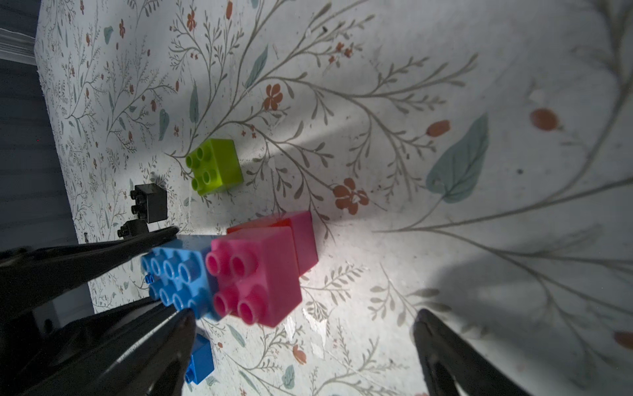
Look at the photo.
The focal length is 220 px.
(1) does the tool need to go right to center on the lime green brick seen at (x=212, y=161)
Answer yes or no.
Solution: no
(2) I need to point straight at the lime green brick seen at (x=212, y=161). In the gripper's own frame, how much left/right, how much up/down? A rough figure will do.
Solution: Shift 0.07 metres to the left and 0.04 metres up.
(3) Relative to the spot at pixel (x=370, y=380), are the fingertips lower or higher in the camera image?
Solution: In the camera image, the fingertips appear higher than the spot at pixel (x=370, y=380).
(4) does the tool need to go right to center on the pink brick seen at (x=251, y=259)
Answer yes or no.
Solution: no
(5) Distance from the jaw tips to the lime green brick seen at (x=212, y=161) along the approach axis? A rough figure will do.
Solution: 0.08 metres along the approach axis.
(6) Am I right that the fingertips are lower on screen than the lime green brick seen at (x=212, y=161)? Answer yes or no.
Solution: Yes.
